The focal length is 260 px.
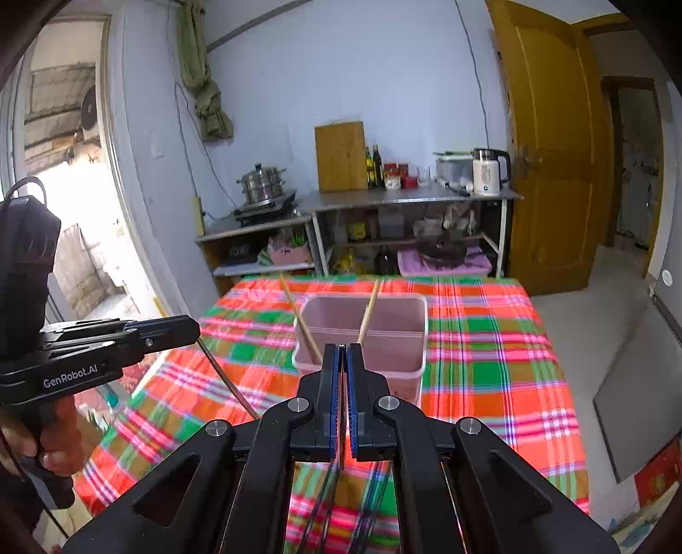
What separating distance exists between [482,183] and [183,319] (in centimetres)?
133.9

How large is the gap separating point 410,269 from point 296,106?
1250 millimetres

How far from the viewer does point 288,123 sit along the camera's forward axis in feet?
4.724

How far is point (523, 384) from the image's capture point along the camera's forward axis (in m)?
0.286

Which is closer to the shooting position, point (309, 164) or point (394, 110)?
point (394, 110)

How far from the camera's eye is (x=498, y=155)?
38.93 inches

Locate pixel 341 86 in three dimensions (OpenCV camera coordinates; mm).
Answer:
(14, -1231, 1278)

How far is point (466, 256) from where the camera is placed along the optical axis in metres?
1.347

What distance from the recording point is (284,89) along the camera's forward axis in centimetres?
131.3

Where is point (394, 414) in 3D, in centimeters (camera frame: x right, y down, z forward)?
(1.7, 3.9, 7.3)

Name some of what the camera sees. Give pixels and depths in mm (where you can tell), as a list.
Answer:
- pink divided utensil holder [397,337]: 280 mm
- thin dark chopstick [224,376]

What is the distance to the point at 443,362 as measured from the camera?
0.361 m

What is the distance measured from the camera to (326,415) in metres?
0.075

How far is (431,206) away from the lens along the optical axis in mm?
1537

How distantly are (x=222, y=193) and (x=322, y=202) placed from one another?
777 mm

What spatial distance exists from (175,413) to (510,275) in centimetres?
173.5

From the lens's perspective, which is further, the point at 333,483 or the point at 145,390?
the point at 145,390

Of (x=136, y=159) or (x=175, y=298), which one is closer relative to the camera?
(x=136, y=159)
